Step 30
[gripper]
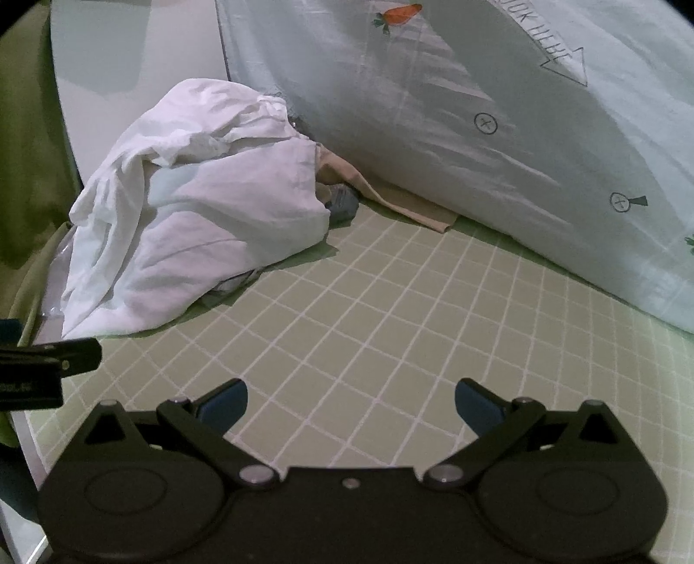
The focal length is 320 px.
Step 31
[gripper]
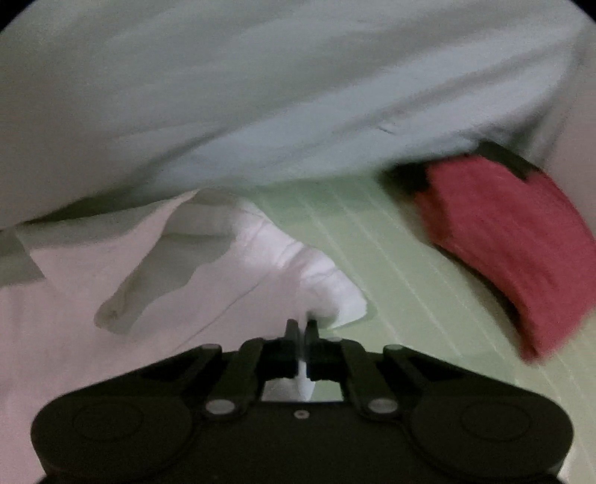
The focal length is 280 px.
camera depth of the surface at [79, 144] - 112 mm
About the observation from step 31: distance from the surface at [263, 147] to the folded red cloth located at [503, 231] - 218 mm
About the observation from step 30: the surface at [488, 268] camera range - 387 mm
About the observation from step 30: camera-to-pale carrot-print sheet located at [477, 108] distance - 314 mm
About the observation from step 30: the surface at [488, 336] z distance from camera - 307 mm
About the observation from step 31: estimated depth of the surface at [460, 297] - 198 mm
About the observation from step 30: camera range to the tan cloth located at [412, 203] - 492 mm
